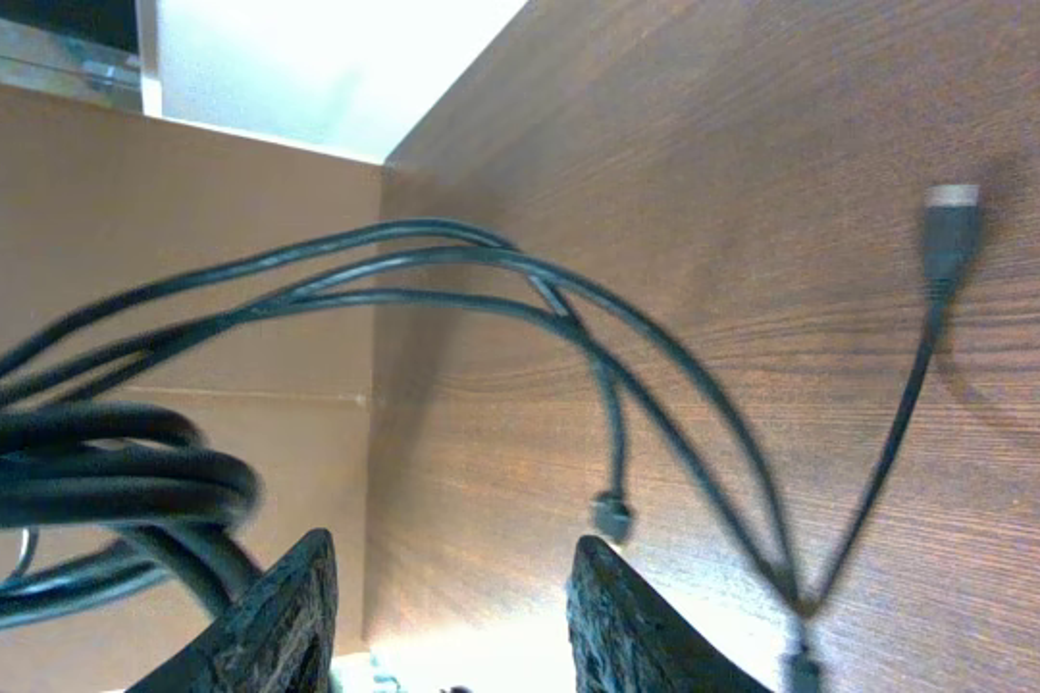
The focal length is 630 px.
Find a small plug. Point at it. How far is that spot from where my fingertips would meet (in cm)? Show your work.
Where the fingertips would meet: pixel (456, 573), depth ≈ 9.5 cm
Small plug: pixel (952, 208), depth ≈ 28.0 cm
Ahead = object depth - fingertip depth = 28.0 - 9.5 = 18.5 cm
Right of the fingertips ≈ 22.4 cm
Down from the fingertips ≈ -9.6 cm
Straight-line distance = sqrt(ahead^2 + right^2 + down^2) = sqrt(18.5^2 + 22.4^2 + (-9.6)^2) = 30.6 cm
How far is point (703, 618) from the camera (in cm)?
39.1
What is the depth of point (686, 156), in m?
0.436
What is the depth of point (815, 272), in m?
0.339
